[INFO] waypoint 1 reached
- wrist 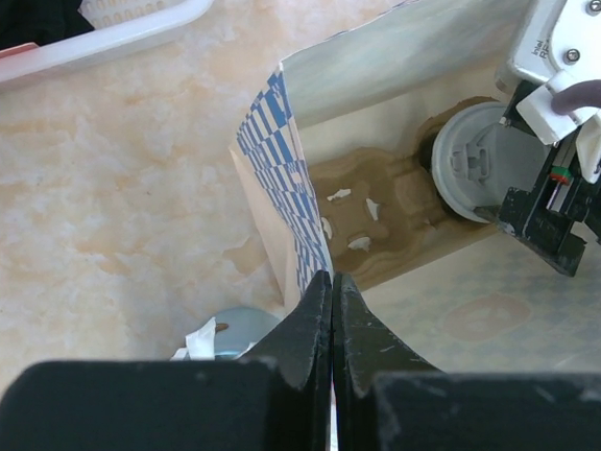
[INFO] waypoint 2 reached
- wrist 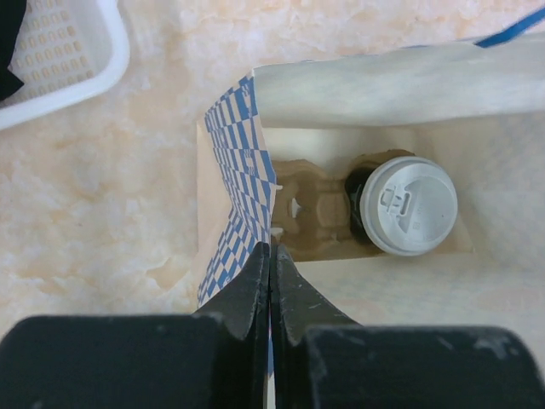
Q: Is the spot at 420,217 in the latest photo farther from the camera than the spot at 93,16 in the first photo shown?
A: No.
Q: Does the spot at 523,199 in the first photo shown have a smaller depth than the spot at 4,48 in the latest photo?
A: Yes.
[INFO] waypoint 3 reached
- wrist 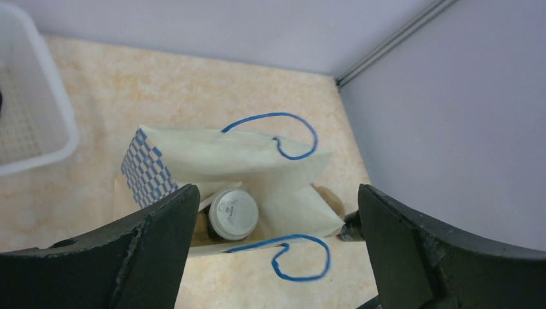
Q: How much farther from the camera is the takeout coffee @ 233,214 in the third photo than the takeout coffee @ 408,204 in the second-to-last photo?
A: 0.168 m.
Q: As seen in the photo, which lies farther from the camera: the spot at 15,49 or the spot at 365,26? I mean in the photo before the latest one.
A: The spot at 365,26.
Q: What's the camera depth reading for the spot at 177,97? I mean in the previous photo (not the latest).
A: 0.391 m.
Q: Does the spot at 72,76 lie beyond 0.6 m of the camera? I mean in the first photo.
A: No.
